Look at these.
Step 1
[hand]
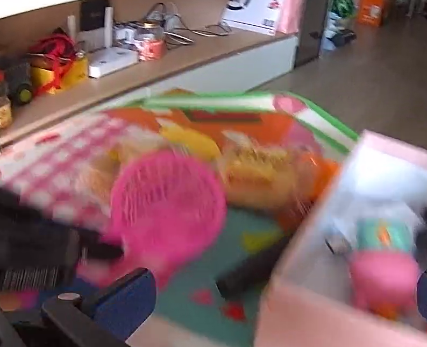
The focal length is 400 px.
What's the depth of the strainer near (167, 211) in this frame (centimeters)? Close to 26 centimeters.
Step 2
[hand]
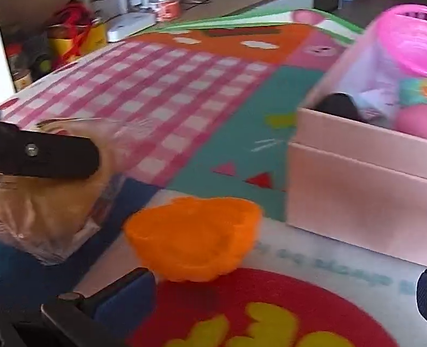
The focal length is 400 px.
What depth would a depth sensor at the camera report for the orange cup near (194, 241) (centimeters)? That's 16 centimeters.
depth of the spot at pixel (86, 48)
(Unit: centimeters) The camera is 117 centimeters from the spot at pixel (86, 48).
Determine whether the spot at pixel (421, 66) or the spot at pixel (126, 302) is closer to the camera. The spot at pixel (126, 302).
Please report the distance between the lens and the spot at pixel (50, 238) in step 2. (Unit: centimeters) I'd say 16 centimeters.
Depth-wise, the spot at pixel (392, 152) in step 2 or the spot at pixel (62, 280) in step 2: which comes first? Going with the spot at pixel (392, 152) in step 2.
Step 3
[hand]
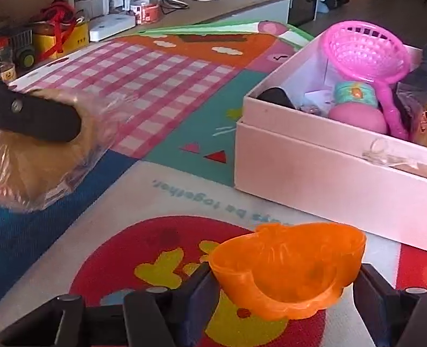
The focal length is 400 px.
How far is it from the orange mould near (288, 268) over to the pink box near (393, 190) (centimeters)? Roughly 12 centimeters.
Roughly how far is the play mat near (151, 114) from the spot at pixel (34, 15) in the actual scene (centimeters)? Straight line: 112 centimeters.
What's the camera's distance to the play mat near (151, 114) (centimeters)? It's 35 centimeters away.
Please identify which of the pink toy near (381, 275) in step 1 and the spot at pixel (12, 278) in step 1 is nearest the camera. The spot at pixel (12, 278) in step 1, it seems.
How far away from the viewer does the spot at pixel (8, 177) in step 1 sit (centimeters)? 35 centimeters or so.
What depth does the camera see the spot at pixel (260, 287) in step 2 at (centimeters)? Depth: 17 centimeters.
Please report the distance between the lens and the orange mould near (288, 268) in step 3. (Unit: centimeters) 12 centimeters or so.
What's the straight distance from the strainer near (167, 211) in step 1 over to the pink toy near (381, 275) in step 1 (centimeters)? My estimate is 14 centimeters.
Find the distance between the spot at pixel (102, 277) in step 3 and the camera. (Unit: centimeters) It's roughly 21 centimeters from the lens.
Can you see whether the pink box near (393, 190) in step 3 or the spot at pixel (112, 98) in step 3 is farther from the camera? Farther: the spot at pixel (112, 98) in step 3
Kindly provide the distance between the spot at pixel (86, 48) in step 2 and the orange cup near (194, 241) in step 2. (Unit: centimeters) Best guess: 115 centimeters.
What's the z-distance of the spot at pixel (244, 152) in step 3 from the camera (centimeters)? About 25 centimeters from the camera.
